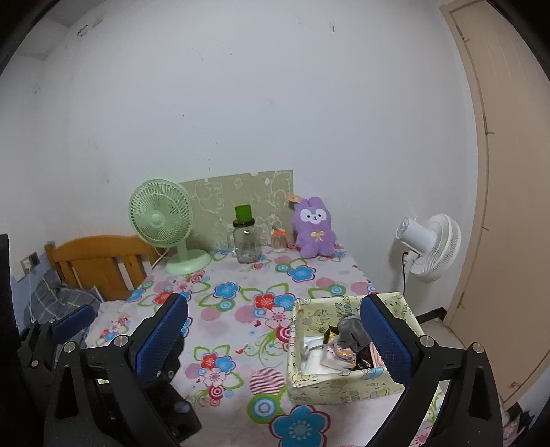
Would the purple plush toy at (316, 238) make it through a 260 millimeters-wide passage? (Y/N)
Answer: Y.
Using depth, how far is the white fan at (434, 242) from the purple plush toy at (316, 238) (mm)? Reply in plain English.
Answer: roughly 487 millimeters
